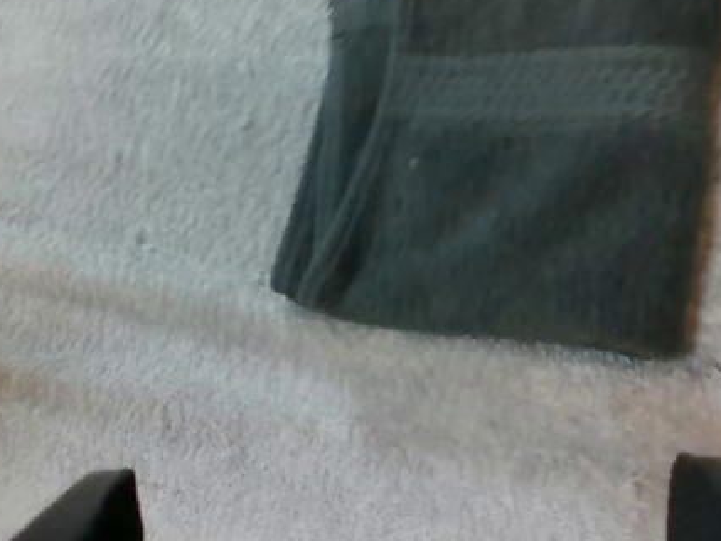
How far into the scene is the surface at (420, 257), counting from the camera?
40.8cm.

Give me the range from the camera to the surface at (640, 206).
37.3cm.

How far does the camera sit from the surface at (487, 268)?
39.4cm.

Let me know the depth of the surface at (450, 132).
41.5cm.

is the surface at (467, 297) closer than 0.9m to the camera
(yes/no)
Yes.

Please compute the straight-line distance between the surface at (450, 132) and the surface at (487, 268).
6.0cm.

